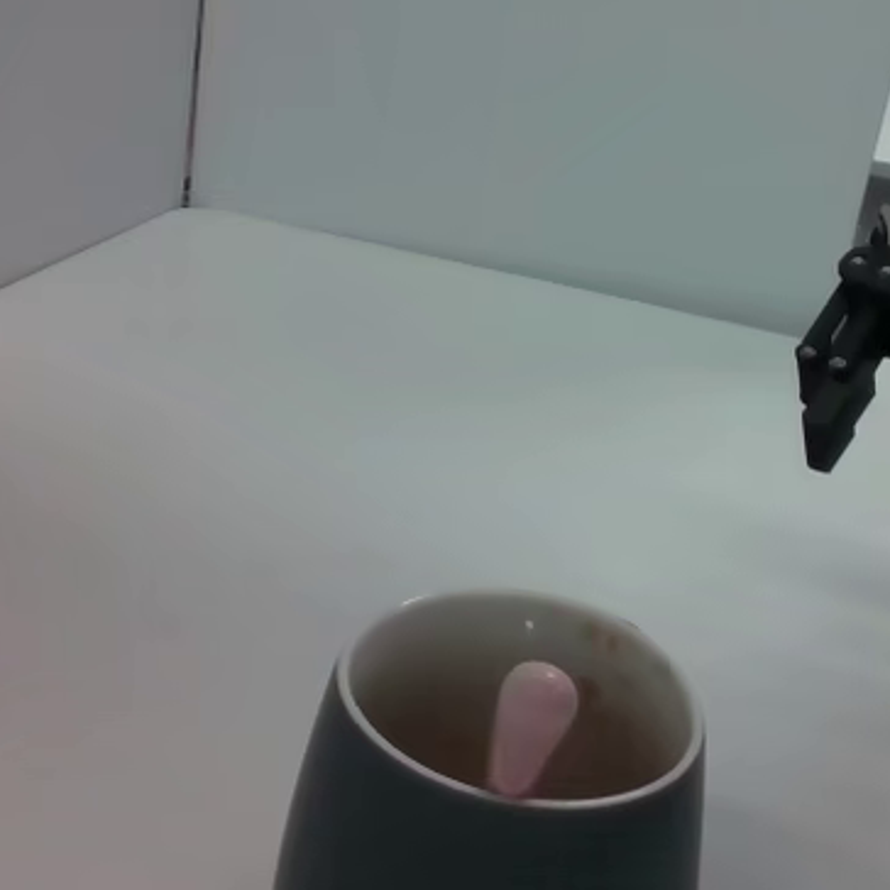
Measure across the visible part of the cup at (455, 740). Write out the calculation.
Physical size ≈ 8.1 cm
Edge pixels: (311, 740), (702, 740)
Size in the image = 702 − 311 = 391 px
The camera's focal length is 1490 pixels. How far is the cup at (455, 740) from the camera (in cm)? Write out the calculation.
Depth = focal length × physical size / size in the image = 1490 × 8.1 / 391 = 30.9 cm
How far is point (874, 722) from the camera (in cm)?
48.3
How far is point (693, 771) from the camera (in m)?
0.30
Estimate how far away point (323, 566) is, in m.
0.53
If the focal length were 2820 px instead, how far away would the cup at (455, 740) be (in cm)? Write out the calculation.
Depth = focal length × physical size / size in the image = 2820 × 8.1 / 391 = 58.4 cm
